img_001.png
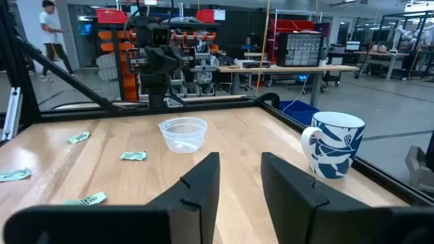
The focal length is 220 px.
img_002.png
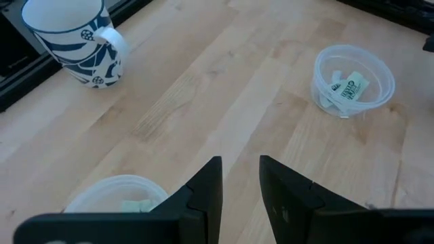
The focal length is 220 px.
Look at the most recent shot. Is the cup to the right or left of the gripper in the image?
left
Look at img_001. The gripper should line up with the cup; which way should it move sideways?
right
